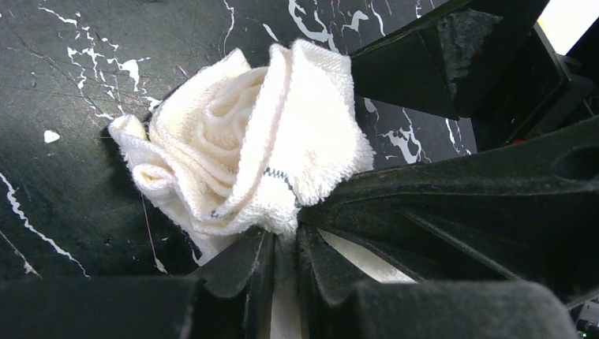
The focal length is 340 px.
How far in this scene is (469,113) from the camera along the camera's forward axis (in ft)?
0.588

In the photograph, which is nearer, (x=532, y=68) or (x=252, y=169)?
(x=252, y=169)

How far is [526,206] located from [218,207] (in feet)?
0.283

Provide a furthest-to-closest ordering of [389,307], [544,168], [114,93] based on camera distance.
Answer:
1. [114,93]
2. [544,168]
3. [389,307]

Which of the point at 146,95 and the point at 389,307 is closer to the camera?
the point at 389,307

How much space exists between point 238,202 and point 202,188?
0.017 m

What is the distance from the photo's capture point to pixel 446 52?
6.24 inches

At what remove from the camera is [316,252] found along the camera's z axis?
0.098m

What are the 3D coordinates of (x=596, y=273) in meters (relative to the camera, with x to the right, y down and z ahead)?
(0.073, 0.026, 0.084)

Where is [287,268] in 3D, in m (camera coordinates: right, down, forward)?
(-0.004, 0.035, 0.119)

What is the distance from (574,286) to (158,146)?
0.133 meters

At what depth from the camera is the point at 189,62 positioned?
0.141 meters

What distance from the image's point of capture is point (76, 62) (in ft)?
0.384

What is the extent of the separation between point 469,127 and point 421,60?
0.138m

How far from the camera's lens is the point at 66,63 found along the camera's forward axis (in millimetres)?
115

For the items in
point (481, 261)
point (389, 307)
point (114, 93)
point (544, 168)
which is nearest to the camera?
point (389, 307)

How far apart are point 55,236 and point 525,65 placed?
19.5 cm

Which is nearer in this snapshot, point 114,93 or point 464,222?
point 464,222

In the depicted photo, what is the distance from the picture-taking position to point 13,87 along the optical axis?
0.350ft

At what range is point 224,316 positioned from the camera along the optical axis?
0.155 feet

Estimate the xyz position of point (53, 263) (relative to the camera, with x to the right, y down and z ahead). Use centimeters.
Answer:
(-8.5, 3.3, 11.3)

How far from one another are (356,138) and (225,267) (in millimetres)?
58

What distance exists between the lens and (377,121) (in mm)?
210
